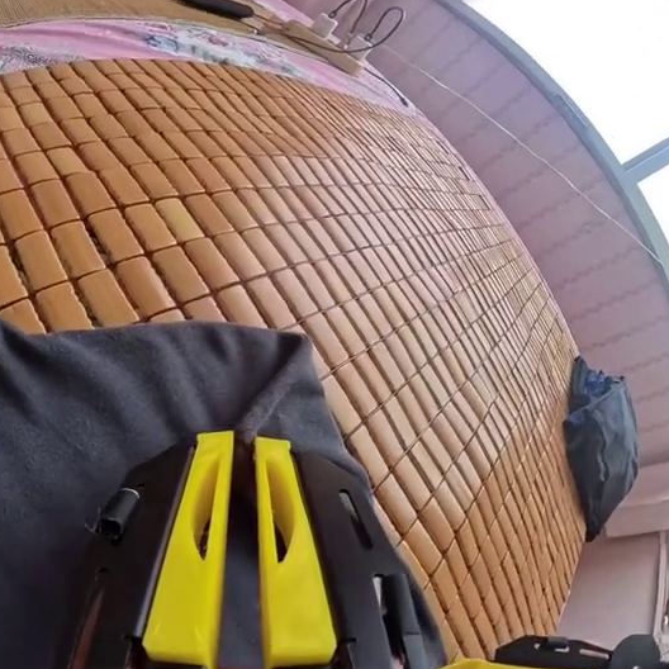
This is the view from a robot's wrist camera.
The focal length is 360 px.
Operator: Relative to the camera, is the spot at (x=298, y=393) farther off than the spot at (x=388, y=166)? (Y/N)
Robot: N
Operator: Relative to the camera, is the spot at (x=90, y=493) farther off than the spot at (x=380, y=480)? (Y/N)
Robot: N
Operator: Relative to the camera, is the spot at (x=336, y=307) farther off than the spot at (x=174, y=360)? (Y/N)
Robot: Y
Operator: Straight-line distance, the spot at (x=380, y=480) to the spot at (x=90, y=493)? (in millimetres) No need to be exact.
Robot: 186 millimetres
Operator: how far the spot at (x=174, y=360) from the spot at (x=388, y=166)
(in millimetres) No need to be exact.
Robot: 474 millimetres
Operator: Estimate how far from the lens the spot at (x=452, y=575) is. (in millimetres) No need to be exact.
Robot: 243 millimetres
